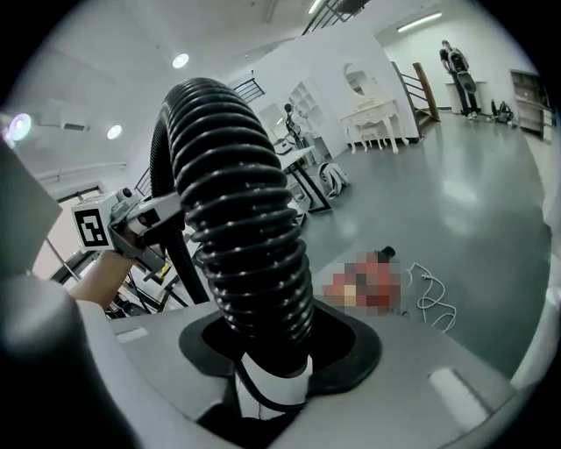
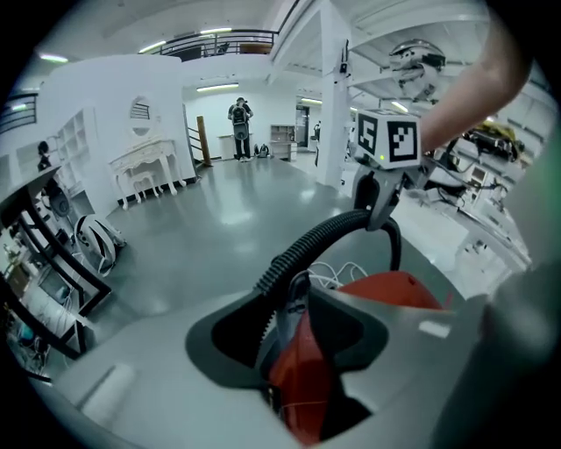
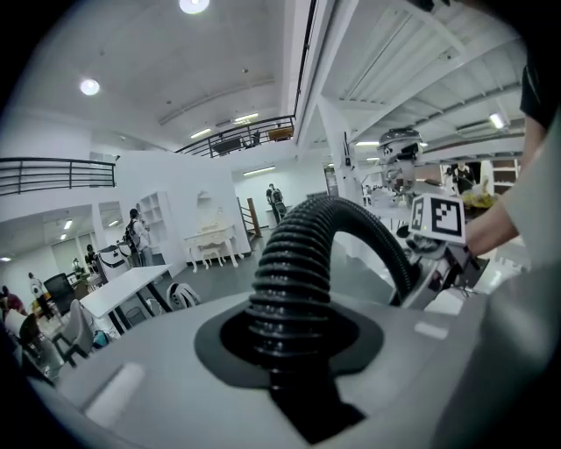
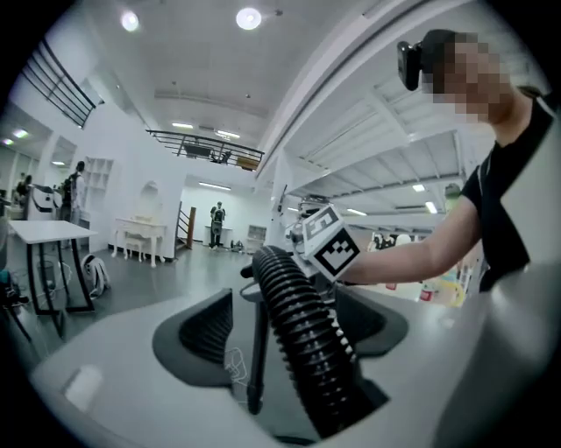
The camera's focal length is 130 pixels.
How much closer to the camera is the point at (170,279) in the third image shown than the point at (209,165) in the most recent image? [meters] 1.79m
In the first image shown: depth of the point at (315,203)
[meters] approximately 1.85m
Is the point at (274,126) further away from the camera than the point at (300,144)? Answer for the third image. yep
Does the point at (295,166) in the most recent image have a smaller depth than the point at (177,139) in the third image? yep
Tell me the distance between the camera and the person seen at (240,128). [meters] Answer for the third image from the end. approximately 2.97m
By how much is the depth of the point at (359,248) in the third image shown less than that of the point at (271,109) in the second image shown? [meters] 1.97m
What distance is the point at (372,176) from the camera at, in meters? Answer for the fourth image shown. approximately 1.02m
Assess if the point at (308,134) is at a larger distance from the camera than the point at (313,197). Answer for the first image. yep
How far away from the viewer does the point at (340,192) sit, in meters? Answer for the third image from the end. approximately 1.44m
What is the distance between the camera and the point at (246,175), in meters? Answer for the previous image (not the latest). approximately 5.07m
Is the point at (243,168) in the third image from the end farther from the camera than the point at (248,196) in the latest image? nope
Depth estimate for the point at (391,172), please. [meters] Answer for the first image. approximately 1.33m
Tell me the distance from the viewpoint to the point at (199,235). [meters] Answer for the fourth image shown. approximately 4.67m
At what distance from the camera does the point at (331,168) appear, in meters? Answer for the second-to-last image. approximately 5.67m
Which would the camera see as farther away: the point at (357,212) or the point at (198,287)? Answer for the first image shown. the point at (357,212)
